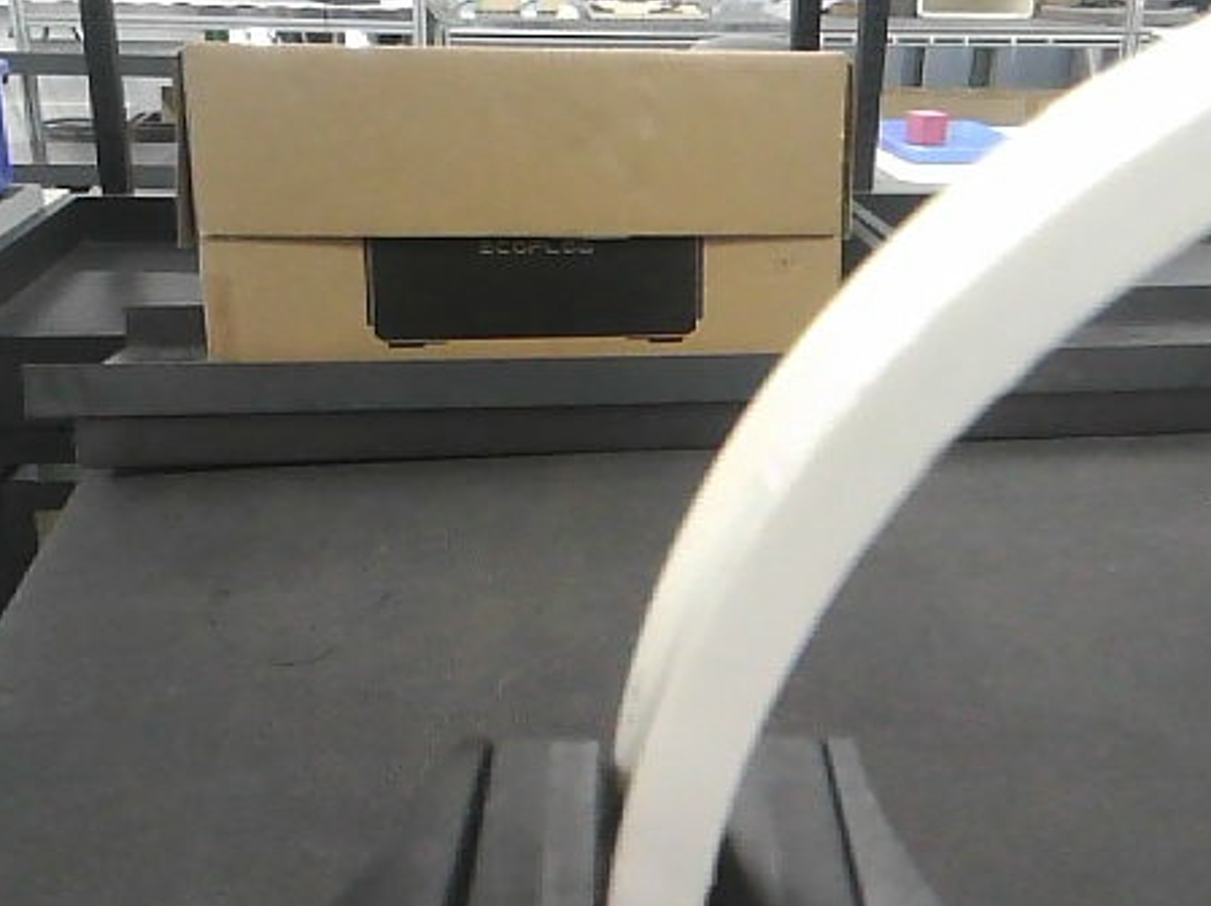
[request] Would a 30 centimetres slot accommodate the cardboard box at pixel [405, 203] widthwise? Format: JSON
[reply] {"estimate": true}
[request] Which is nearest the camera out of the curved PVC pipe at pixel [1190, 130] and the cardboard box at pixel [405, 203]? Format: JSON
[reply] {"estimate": "curved PVC pipe"}
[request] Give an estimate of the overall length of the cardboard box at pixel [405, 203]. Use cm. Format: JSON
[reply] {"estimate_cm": 44.6}
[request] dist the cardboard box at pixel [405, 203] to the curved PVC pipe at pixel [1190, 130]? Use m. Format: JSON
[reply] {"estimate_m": 0.855}
